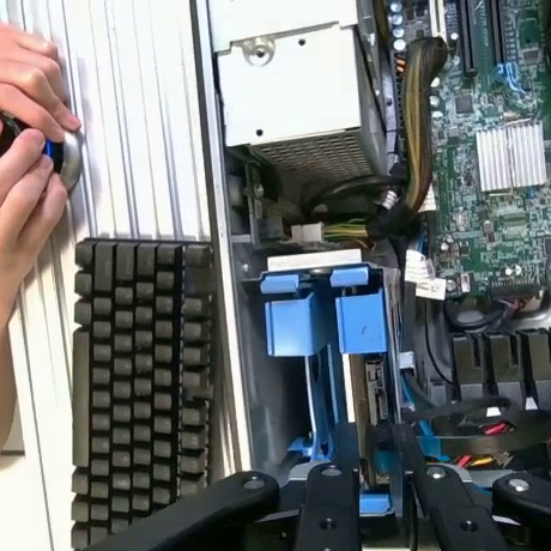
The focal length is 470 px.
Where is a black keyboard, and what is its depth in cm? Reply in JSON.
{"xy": [143, 341], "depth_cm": 37.6}
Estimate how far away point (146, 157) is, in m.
0.408
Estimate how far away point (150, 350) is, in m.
0.380
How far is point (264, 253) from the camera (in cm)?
24.7
